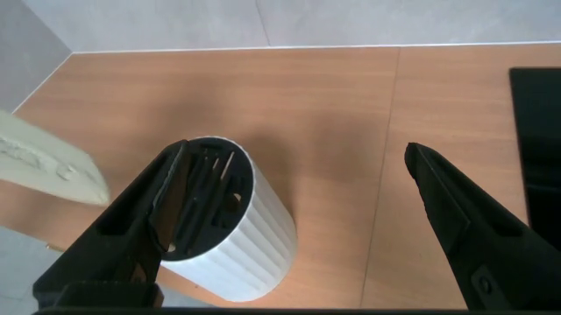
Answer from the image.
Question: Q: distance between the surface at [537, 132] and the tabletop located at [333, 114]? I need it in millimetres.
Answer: ~324 millimetres

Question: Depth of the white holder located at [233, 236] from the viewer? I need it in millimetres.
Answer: ~271 millimetres

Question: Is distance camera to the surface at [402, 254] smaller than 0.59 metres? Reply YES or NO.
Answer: YES

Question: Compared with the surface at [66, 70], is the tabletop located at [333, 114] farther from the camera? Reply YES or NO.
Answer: NO

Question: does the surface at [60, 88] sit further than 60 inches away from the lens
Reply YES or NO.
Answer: NO

